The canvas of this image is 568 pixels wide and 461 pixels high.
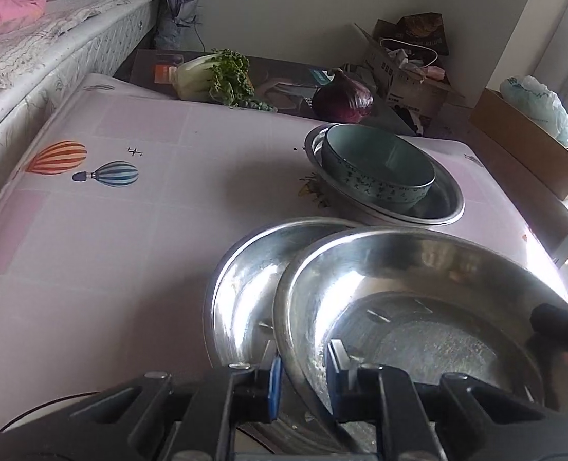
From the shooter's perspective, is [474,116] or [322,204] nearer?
[322,204]

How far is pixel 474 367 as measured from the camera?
0.571 ft

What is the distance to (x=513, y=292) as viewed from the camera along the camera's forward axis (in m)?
0.20

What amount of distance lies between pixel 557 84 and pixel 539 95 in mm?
523

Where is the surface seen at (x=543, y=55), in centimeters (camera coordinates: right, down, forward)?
(108.0, -77.5, 123.5)

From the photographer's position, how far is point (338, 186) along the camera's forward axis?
1.048 feet

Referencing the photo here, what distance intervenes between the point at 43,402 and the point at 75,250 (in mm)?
121

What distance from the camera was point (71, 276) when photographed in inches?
9.51

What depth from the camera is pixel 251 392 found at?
0.09 meters

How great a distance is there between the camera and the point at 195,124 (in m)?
0.43

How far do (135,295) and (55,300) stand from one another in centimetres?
5.9

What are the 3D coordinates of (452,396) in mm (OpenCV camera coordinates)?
(39, 38, 77)

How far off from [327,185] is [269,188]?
64 mm

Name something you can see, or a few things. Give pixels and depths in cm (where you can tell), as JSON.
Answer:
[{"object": "white plate", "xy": [30, 418]}, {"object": "leafy green vegetable", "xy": [212, 76], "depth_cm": 54.0}, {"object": "metal basin", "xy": [449, 205], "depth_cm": 35.7}, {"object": "pink bench", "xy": [96, 238], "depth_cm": 27.3}, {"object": "blue-green bowl", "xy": [377, 169]}, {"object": "purple cabbage", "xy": [343, 97], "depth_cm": 59.3}]

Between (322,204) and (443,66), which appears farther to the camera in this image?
(443,66)

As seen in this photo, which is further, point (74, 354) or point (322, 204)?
point (322, 204)

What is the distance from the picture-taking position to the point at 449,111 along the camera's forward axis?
1103mm

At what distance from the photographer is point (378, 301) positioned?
0.20 metres
